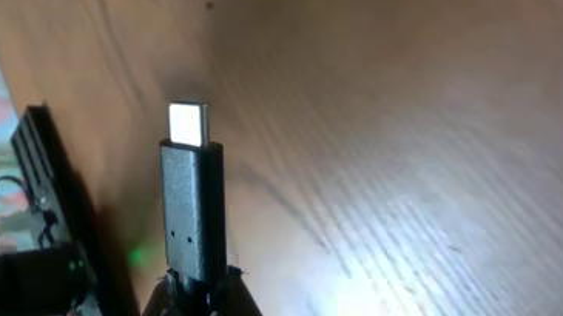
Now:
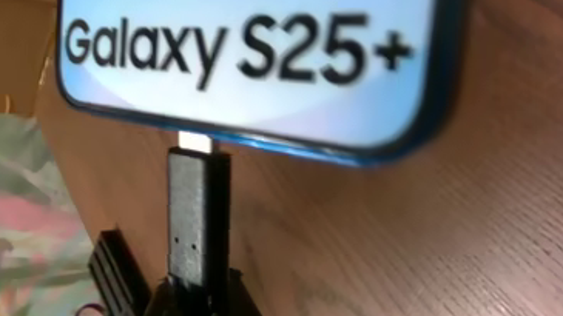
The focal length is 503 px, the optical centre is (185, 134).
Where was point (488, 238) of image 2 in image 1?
[415, 126]
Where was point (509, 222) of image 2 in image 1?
[439, 111]
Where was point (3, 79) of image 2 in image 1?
out of view
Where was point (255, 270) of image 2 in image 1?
hidden
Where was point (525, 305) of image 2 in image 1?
[436, 192]
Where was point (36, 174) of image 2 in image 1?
out of view
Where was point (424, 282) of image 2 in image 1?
[345, 167]
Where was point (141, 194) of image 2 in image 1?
[73, 70]
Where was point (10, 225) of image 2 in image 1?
out of view
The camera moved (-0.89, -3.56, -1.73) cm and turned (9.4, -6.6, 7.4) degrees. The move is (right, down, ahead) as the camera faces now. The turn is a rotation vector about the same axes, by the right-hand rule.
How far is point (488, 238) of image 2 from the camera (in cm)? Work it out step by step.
In image 1: (415, 126)
Lens distortion: small
Corrected for the turn = (415, 126) rotated by (-9.4, 6.6, -7.4) degrees = (493, 175)
Parallax in y = 175 - 238 = -63 px
Pixels from centre = 175 - 134 = 41 px
Depth = (focal length * move down - pixels from centre * move ahead) / parallax = (503 * (-3.56) - 41 * (-1.73)) / (-63) = (-1790.68 - (-70.93)) / (-63) = -1719.75 / (-63) = 27.3 cm
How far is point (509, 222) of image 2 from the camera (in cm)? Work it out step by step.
In image 1: (439, 111)
Lens distortion: small
Corrected for the turn = (439, 111) rotated by (-9.4, 6.6, -7.4) degrees = (517, 156)
Parallax in y = 156 - 222 = -66 px
Pixels from centre = 156 - 134 = 22 px
Depth = (focal length * move down - pixels from centre * move ahead) / parallax = (503 * (-3.56) - 22 * (-1.73)) / (-66) = (-1790.68 - (-38.06)) / (-66) = -1752.62 / (-66) = 26.6 cm
